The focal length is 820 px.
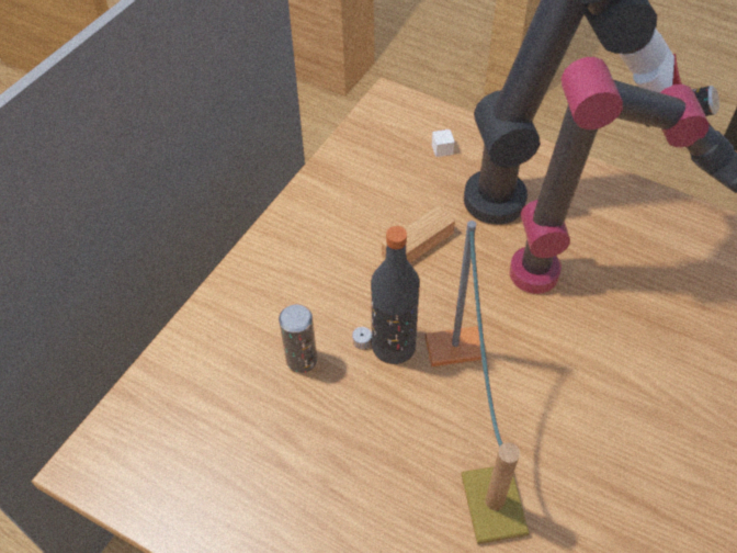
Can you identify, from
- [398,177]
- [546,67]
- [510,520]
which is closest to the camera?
[510,520]

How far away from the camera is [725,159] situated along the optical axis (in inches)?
52.35

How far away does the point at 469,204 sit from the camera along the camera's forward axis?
157.2 cm

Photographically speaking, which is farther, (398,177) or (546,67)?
(398,177)

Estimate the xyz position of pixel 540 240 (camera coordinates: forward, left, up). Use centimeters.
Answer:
(136.2, -28.7, 6.0)

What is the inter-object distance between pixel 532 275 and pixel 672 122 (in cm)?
35.8

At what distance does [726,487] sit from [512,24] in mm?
1858

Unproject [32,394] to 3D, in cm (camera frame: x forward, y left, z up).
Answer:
(160.2, 63.6, -22.3)

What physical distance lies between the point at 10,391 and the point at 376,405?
691mm

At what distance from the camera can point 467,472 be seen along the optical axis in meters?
1.262

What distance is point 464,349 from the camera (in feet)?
4.573

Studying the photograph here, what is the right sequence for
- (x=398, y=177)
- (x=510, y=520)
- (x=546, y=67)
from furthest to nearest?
(x=398, y=177) > (x=546, y=67) > (x=510, y=520)

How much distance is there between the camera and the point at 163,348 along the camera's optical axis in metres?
1.422

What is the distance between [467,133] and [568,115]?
0.555 metres

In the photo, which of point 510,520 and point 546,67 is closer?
point 510,520

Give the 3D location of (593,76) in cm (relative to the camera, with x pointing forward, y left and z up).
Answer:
(113.1, -31.4, 27.9)

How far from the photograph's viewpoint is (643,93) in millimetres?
1204

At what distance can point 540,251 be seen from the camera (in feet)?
4.549

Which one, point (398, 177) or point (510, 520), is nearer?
point (510, 520)

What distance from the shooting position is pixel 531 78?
132.9cm

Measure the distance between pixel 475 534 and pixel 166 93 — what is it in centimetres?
98.1

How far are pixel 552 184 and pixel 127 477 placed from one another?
0.798 metres

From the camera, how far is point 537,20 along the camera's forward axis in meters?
1.269
